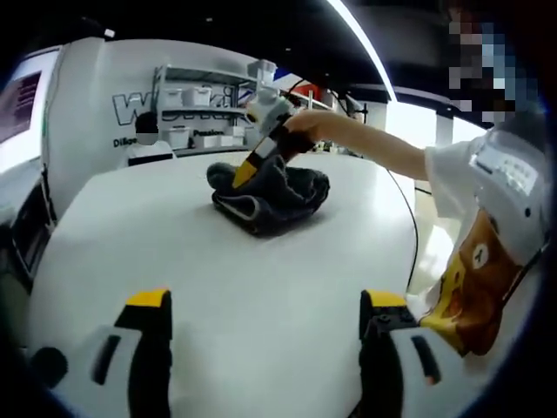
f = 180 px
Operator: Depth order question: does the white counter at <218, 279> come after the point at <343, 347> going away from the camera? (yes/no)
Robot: Yes
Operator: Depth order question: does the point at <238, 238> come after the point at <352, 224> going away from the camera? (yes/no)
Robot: No
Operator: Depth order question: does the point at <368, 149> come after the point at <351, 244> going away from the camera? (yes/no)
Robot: Yes
